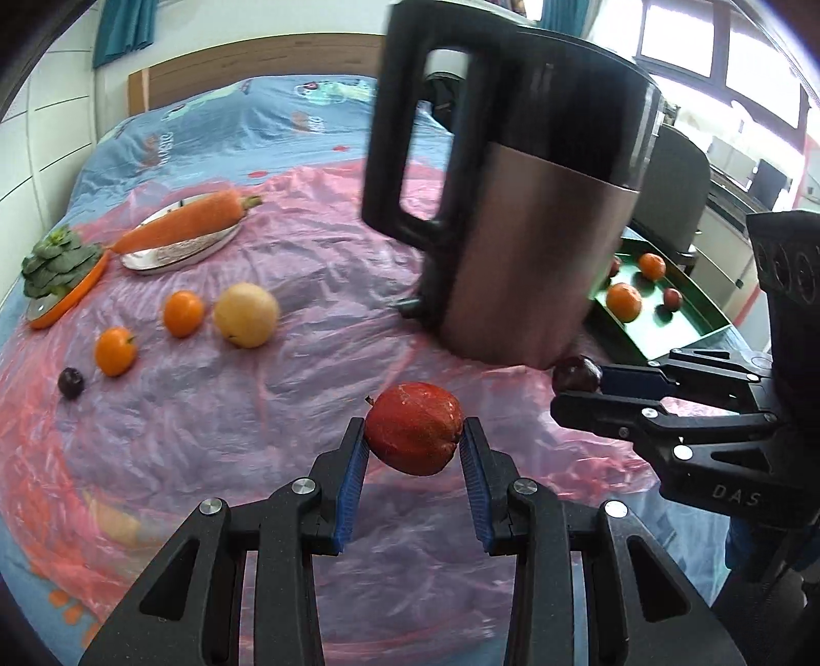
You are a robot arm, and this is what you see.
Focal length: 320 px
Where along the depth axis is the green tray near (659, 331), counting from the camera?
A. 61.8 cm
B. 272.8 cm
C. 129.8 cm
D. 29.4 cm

D. 29.4 cm

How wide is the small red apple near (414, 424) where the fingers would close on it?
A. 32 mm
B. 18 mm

A. 32 mm

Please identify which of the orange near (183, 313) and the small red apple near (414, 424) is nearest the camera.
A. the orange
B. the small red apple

B. the small red apple

